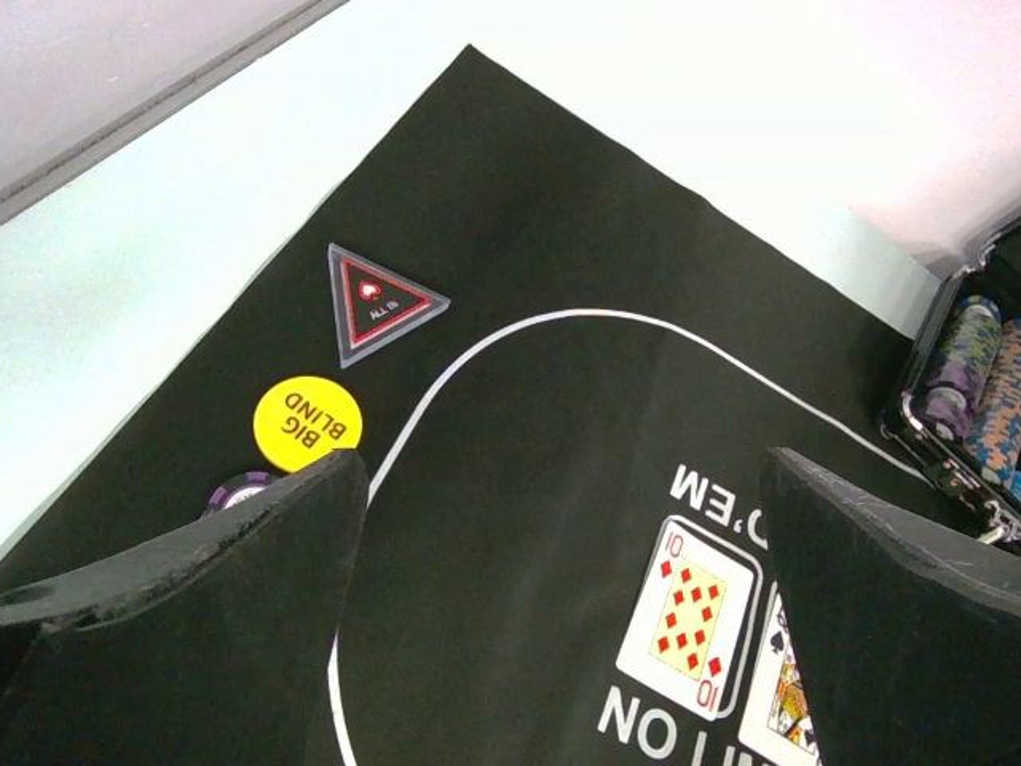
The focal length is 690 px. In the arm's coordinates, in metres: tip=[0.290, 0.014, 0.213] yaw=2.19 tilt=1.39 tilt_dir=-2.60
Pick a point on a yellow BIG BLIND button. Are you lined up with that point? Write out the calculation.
Yellow BIG BLIND button: pixel (308, 422)
Spot straight below the gripper: (387, 617)
Error right in the image ≈ -0.049 m
Error up in the image ≈ 0.089 m
Image right, in the arm's axes = (cos(yaw), sin(yaw)) = (cos(2.19), sin(2.19)) = (-0.580, 0.814)
Image up, in the arm's axes = (-sin(yaw), cos(yaw)) = (-0.814, -0.580)
Move = error right × image right + error up × image up = -0.049 × (-0.580, 0.814) + 0.089 × (-0.814, -0.580) = (-0.044, -0.092) m
New position = tip + move = (0.290, 0.014) + (-0.044, -0.092) = (0.246, -0.078) m
Distance to move = √((-0.044)² + (-0.092)²) = 0.102 m
Lined up (within 0.02 m)? 0.102 ≥ 0.02, so no
